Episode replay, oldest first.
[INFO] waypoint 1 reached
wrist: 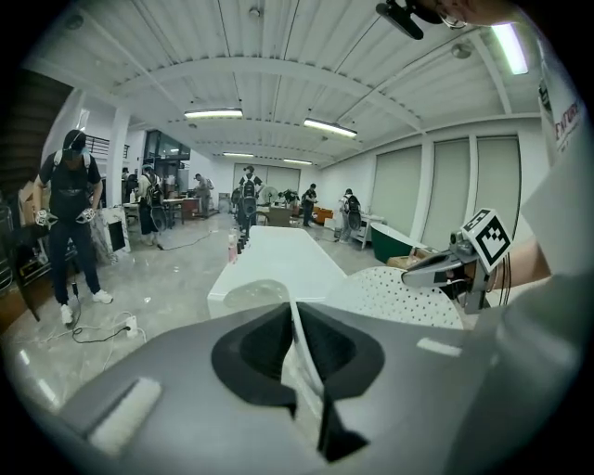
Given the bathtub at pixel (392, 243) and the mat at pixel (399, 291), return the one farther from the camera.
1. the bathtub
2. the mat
1
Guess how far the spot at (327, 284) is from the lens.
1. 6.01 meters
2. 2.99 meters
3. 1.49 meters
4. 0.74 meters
4
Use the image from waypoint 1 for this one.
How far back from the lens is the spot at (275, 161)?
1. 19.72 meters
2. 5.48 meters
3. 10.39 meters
2
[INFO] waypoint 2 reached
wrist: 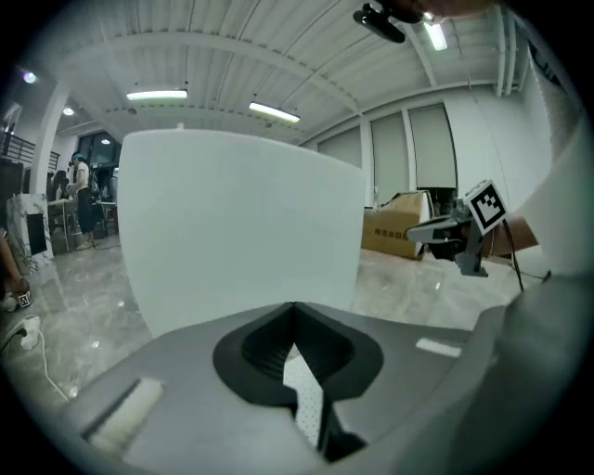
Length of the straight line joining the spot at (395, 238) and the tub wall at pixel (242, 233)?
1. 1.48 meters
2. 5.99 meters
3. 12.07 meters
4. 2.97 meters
1
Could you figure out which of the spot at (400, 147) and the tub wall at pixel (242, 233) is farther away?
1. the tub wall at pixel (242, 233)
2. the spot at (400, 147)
2
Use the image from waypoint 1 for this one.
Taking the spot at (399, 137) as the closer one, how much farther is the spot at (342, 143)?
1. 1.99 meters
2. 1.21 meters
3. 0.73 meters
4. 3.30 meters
2
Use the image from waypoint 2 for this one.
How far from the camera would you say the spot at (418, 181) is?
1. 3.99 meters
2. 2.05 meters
2
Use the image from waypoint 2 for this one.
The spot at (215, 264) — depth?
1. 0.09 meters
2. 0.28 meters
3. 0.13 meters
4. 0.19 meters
2
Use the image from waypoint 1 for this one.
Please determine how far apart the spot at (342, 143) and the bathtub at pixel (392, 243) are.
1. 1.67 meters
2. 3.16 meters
2
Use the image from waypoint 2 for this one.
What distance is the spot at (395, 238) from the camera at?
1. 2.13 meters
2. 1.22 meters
2
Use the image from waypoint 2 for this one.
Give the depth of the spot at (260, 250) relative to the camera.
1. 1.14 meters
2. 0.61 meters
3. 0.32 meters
3
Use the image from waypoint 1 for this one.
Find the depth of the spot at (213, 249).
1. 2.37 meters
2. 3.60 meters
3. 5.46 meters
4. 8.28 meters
1
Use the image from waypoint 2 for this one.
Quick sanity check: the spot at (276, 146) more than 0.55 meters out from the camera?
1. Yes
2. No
2
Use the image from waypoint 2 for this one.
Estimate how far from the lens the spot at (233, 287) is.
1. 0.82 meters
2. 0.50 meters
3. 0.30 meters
3
